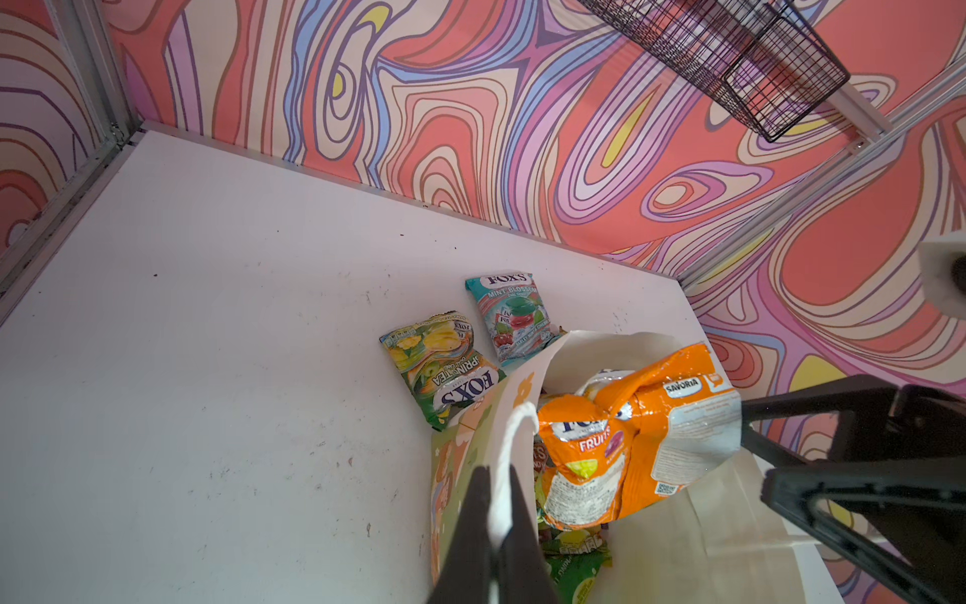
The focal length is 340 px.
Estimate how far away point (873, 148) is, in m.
0.66
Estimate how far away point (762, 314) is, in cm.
79.3
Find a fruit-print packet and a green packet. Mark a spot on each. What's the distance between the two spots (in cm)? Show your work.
Fruit-print packet: pixel (521, 330), depth ≈ 53.5 cm
Green packet: pixel (448, 374), depth ≈ 41.4 cm
Offset across the image ≈ 11.0 cm
Depth offset = 53.5 - 41.4 = 12.1 cm
Distance = √(offset across the image² + depth offset²) = √(11.0² + 12.1²) = 16.4 cm
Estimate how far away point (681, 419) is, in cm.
17.8
